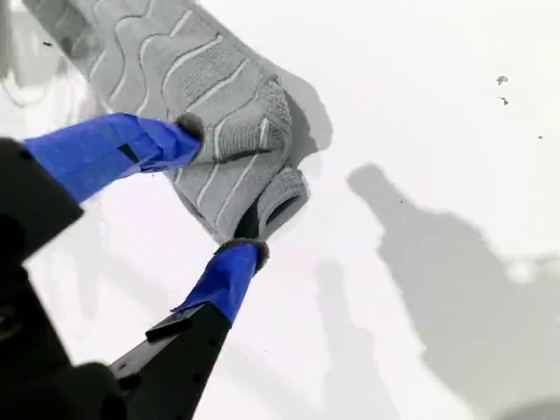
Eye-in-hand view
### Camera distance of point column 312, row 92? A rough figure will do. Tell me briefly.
219mm from the camera.

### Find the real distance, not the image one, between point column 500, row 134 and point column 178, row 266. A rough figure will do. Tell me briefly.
Close to 242mm.

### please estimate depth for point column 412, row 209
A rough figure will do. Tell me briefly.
About 202mm.

